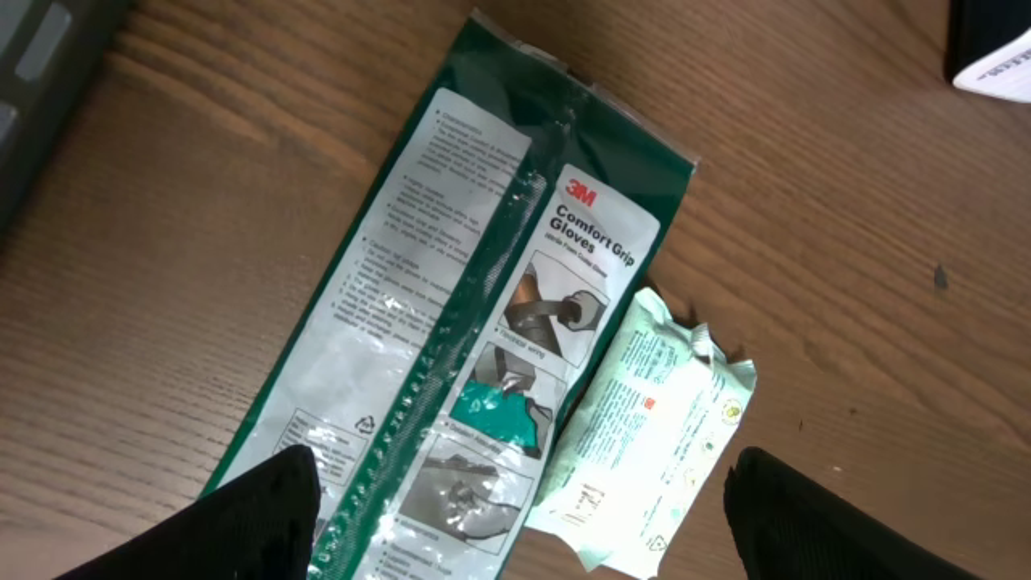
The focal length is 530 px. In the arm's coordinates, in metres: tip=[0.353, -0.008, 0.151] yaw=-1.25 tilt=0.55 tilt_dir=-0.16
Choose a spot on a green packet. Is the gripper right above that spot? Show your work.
Green packet: at (456, 327)
Going straight down, the gripper lands at: (428, 371)
Offset right in the picture: about 0.012 m
Offset up in the picture: about 0.020 m
Picture right, in the arm's axes = (cos(yaw), sin(yaw)) = (cos(-1.25), sin(-1.25)) = (0.315, -0.949)
Picture up, in the arm's axes = (-sin(yaw), cos(yaw)) = (0.949, 0.315)
Move = offset right * picture right + offset up * picture up = 0.012 * (0.315, -0.949) + 0.020 * (0.949, 0.315) = (0.023, -0.005) m
Target = tip + move = (0.353, -0.008) + (0.023, -0.005) = (0.376, -0.013) m
Length of the move = sqrt(0.023^2 + (-0.005)^2) = 0.024 m
Lined up (within 0.02 m)? 0.024 >= 0.02, so no
